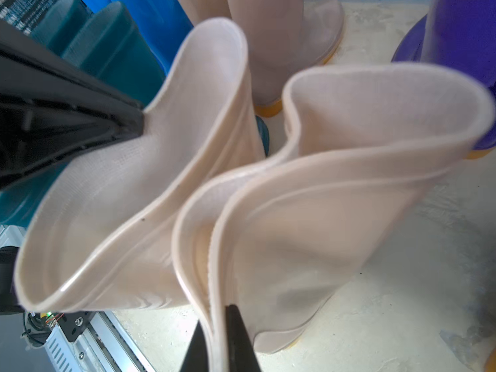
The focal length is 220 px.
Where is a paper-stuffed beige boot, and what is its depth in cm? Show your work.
Location: (94, 261)
Opposite edges: (82, 309), (236, 25)
Size in the image = √((236 - 82)² + (309 - 25)²) = 323 px
Physical size ≈ 16.8 cm
Depth = focal length × physical size / size in the image = 220 × 16.8 / 323 = 11.4 cm
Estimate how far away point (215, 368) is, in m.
0.065
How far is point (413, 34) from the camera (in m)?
0.337
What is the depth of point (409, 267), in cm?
27.0
